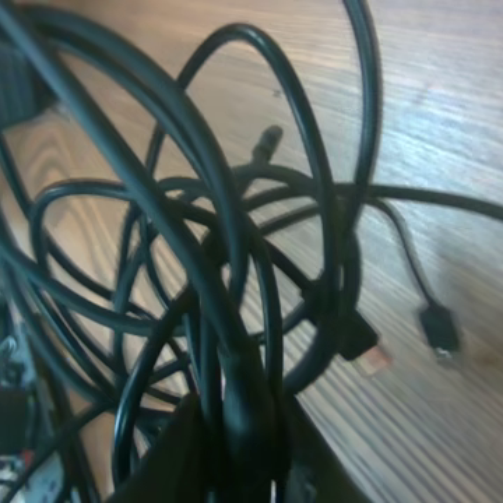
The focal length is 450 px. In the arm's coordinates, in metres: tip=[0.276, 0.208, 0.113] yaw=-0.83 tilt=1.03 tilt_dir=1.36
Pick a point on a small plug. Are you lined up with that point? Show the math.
Small plug: pixel (436, 319)
Going straight down, the gripper lands at: (464, 416)
Error right in the picture ≈ -0.005 m
Error up in the picture ≈ 0.040 m
Picture right, in the arm's axes = (cos(yaw), sin(yaw)) = (cos(-0.83), sin(-0.83)) = (0.675, -0.738)
Picture up, in the arm's axes = (-sin(yaw), cos(yaw)) = (0.738, 0.675)
Move = error right × picture right + error up × picture up = -0.005 × (0.675, -0.738) + 0.040 × (0.738, 0.675) = (0.026, 0.031) m
New position = tip + move = (0.276, 0.208) + (0.026, 0.031) = (0.302, 0.239) m
Distance to move = √(0.026² + 0.031²) = 0.040 m
Lined up (within 0.02 m)? 0.040 ≥ 0.02, so no
